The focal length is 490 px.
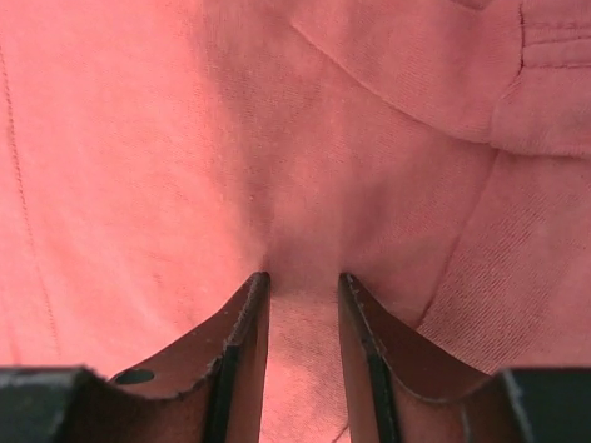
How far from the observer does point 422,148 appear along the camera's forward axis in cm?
12.2

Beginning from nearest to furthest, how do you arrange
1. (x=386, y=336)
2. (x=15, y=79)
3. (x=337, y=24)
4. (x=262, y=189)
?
(x=386, y=336), (x=337, y=24), (x=262, y=189), (x=15, y=79)

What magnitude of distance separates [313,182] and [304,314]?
1.65 inches

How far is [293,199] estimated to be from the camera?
0.137 meters

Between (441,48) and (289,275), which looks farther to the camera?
(289,275)

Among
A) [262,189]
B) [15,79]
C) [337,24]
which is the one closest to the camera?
[337,24]

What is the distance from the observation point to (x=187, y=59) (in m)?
0.134

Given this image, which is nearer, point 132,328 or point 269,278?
point 269,278

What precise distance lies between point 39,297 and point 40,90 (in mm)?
77

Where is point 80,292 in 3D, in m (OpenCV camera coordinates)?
(-0.077, 0.025, 0.177)

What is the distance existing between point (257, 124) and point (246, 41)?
0.021 metres

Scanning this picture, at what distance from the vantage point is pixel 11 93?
0.162 m

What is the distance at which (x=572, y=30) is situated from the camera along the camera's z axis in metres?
0.097

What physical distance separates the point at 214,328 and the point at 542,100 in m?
0.083

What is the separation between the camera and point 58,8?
0.147 m

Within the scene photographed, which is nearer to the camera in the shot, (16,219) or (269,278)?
(269,278)

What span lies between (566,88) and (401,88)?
3.6 centimetres

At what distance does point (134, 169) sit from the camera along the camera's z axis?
0.152 meters

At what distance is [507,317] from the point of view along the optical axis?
121mm

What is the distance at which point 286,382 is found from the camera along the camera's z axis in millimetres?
157

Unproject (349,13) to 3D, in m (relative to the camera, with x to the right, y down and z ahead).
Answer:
(0.013, -0.050, 0.117)

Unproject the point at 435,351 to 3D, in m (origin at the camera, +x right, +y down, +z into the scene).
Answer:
(0.025, 0.023, 0.086)

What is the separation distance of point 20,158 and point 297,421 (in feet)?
0.421
